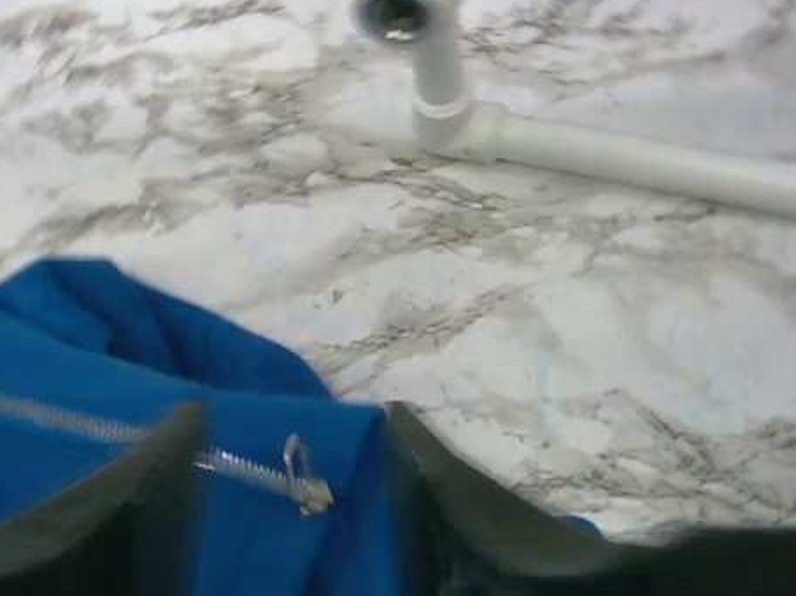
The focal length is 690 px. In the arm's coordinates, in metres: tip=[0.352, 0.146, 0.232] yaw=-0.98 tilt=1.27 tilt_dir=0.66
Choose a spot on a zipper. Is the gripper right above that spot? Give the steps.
Zipper: pixel (297, 482)
Going straight down, the gripper lands at: (407, 529)
Error right in the image ~ -0.034 m
Error up in the image ~ 0.010 m
Image right, in the arm's axes = (cos(yaw), sin(yaw)) = (cos(-0.98), sin(-0.98)) = (0.557, -0.830)
Image up, in the arm's axes = (-sin(yaw), cos(yaw)) = (0.830, 0.557)
Move = error right * image right + error up * image up = -0.034 * (0.557, -0.830) + 0.010 * (0.830, 0.557) = (-0.011, 0.034) m
New position = tip + move = (0.352, 0.146) + (-0.011, 0.034) = (0.341, 0.180) m
Distance to move = sqrt((-0.011)**2 + 0.034**2) = 0.036 m
Lined up (within 0.02 m)? 0.036 >= 0.02, so no
